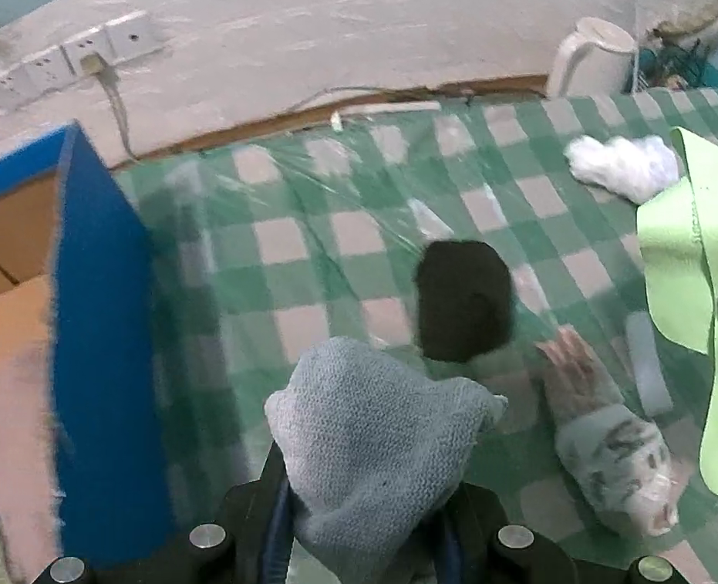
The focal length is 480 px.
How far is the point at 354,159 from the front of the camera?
337 millimetres

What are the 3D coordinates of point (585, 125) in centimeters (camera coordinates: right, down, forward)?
(19.8, -14.9, 36.4)

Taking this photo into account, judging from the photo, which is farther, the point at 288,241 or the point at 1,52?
the point at 1,52

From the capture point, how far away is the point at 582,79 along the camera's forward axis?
0.746 metres

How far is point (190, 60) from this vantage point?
2.433ft

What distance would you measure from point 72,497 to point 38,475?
0.393 ft

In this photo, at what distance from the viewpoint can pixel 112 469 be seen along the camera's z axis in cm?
16.8

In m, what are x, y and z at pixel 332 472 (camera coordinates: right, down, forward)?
(-0.005, 0.036, 0.091)

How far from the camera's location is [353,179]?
0.332m

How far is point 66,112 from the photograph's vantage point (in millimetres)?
730

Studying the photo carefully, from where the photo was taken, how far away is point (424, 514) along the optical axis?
0.084m

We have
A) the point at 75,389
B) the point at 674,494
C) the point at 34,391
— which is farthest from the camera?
the point at 34,391

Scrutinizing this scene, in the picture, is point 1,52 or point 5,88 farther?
point 5,88

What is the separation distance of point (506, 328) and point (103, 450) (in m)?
0.212

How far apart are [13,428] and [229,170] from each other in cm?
23.0

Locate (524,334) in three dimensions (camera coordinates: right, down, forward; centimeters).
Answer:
(10.3, 2.6, 28.2)

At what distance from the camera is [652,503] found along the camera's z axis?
0.177 metres

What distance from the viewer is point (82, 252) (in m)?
0.200

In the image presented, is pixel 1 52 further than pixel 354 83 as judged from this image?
No

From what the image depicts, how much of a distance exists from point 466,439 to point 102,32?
855 millimetres

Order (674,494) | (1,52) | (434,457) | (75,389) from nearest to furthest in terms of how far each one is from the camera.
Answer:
1. (434,457)
2. (75,389)
3. (674,494)
4. (1,52)

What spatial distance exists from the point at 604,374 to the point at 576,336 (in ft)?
0.083

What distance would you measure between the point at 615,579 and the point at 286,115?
0.958 metres
